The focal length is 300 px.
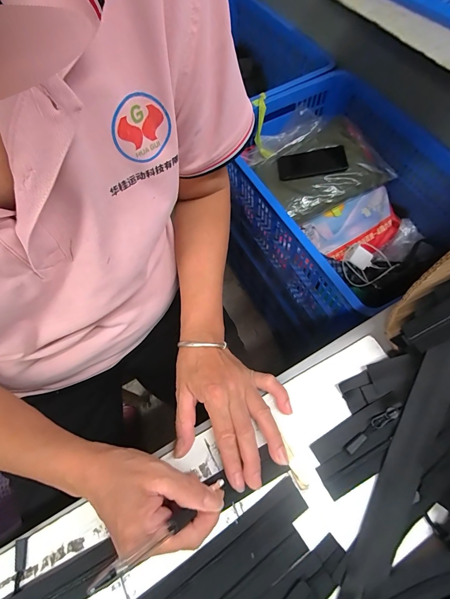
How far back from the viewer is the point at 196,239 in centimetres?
40.0

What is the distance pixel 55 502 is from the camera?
16.13 inches

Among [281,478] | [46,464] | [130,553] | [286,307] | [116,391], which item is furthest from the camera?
[286,307]

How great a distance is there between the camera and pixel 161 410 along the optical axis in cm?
103.1

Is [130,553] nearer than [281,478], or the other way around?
[130,553]

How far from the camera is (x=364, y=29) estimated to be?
0.715m

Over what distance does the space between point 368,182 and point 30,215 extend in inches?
31.18

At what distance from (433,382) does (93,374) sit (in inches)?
15.74

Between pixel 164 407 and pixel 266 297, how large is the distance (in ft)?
1.687

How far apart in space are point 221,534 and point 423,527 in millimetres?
185

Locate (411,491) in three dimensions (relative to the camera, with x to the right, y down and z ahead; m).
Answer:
(0.172, 0.178, 0.278)

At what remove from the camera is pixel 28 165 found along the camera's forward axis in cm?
17.4

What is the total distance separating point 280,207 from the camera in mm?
616

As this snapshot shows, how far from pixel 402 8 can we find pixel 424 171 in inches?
13.00

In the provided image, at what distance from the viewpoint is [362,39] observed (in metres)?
0.732

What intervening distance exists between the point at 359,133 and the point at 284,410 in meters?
0.782

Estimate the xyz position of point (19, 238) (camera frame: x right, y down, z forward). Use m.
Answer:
(-0.140, -0.041, 0.206)

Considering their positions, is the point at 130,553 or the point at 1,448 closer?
the point at 130,553

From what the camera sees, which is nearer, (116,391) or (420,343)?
(420,343)

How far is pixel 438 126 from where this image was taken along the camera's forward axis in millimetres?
663

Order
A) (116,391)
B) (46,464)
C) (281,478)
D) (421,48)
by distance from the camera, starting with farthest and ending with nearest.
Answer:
(421,48), (116,391), (281,478), (46,464)

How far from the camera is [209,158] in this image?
1.067 feet

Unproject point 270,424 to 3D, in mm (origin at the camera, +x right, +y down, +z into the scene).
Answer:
(46, 126, 305)
